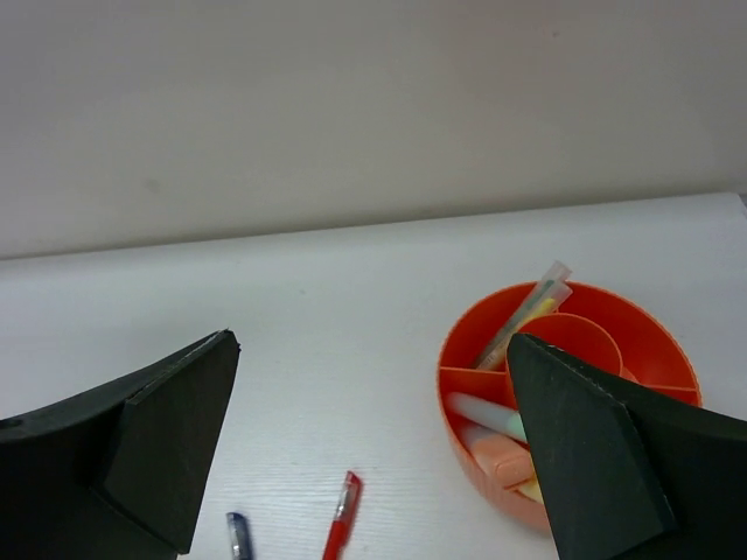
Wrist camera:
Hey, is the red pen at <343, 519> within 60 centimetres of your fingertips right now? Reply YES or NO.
YES.

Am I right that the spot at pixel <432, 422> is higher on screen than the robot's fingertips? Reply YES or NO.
NO.

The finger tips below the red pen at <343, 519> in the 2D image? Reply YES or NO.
NO.

